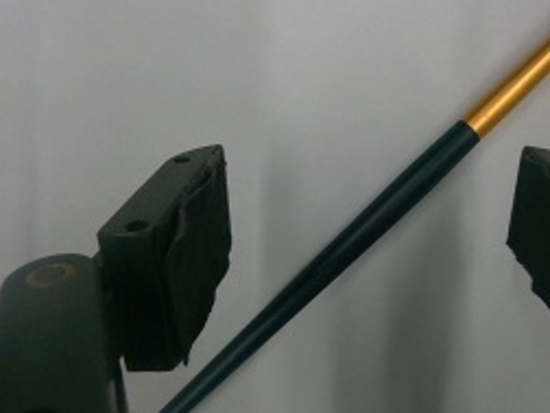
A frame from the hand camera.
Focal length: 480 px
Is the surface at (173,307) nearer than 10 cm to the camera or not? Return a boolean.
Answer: true
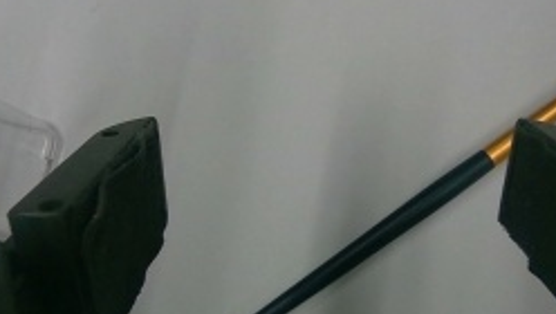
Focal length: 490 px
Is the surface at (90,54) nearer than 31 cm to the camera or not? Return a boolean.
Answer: true
